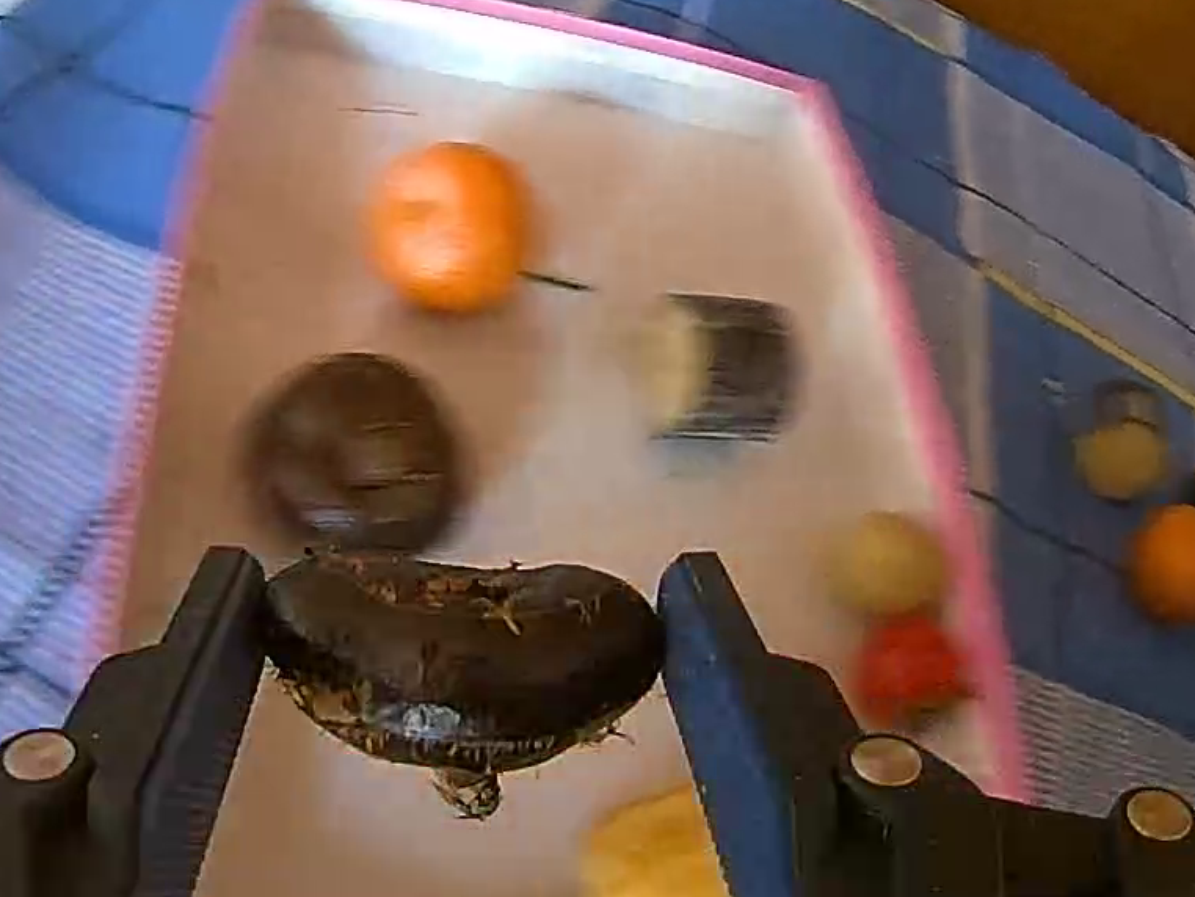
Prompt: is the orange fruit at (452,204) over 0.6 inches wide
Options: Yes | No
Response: Yes

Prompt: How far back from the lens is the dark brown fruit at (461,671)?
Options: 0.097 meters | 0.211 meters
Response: 0.097 meters

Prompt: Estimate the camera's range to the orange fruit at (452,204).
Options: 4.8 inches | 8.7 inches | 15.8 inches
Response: 8.7 inches

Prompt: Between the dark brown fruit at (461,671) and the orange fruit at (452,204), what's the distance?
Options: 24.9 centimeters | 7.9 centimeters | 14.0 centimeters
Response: 14.0 centimeters

